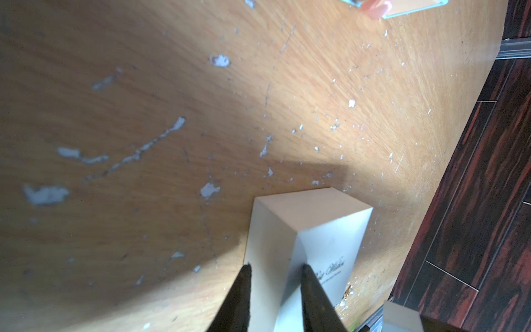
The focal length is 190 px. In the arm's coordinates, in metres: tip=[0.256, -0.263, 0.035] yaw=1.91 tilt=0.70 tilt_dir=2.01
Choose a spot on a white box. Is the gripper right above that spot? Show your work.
White box: pixel (308, 226)
Spot straight below the gripper: (269, 271)
Gap right in the picture ≈ 0.015 m
Gap up in the picture ≈ 0.027 m
Picture right, in the arm's axes = (cos(yaw), sin(yaw)) = (cos(1.91), sin(1.91)) = (-0.333, 0.943)
Picture up, in the arm's axes = (-sin(yaw), cos(yaw)) = (-0.943, -0.333)
Move = gap right × picture right + gap up × picture up = 0.015 × (-0.333, 0.943) + 0.027 × (-0.943, -0.333) = (-0.030, 0.005) m
Target = tip + move = (0.256, -0.263) + (-0.030, 0.005) = (0.226, -0.258) m
Distance to move = √((-0.030)² + 0.005²) = 0.030 m
Lined up (within 0.02 m)? 0.030 ≥ 0.02, so no
